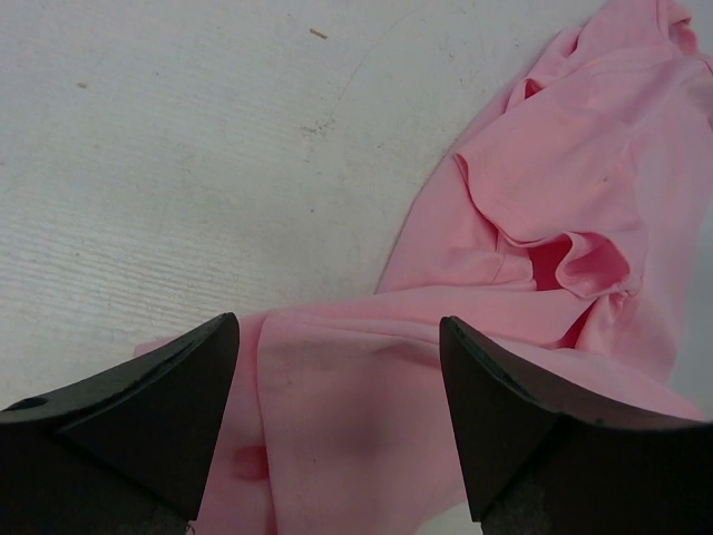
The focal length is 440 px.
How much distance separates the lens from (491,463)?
9.4 centimetres

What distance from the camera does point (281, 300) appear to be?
0.207m

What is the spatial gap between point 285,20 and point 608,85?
230mm

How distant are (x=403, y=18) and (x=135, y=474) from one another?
282 mm

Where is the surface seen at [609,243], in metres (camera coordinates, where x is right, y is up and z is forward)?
(0.127, 0.014, 0.216)

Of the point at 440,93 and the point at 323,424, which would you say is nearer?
the point at 323,424

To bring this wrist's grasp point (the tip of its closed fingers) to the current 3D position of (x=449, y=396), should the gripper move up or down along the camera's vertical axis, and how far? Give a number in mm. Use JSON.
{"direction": "down", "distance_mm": 21}

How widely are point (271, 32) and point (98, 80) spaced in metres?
0.090

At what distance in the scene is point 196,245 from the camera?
196 mm

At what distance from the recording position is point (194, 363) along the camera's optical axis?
0.358 feet

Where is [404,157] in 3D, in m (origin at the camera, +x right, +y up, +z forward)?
(0.029, 0.066, 0.252)

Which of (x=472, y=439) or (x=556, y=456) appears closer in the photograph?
(x=556, y=456)

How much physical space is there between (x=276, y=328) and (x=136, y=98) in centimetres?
12.4

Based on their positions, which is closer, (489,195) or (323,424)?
(323,424)

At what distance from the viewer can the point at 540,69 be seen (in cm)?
28.6

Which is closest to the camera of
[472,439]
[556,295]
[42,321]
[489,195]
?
[472,439]

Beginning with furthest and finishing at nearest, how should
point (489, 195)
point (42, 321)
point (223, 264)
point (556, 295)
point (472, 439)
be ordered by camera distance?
point (489, 195), point (556, 295), point (223, 264), point (42, 321), point (472, 439)

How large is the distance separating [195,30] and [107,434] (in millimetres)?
207

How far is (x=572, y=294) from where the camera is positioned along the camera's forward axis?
0.734 ft

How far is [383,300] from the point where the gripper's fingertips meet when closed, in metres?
0.054

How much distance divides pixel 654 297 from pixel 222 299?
0.817ft

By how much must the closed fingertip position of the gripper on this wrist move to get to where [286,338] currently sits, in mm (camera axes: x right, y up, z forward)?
(-21, -9, 22)

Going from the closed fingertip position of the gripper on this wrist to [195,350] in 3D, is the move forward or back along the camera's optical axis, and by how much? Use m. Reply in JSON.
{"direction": "back", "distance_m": 0.040}

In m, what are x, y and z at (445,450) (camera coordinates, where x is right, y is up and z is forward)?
(0.043, -0.083, 0.204)

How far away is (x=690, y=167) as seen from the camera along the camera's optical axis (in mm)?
340

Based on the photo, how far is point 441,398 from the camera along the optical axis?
20.4cm

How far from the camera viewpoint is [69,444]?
6.2cm
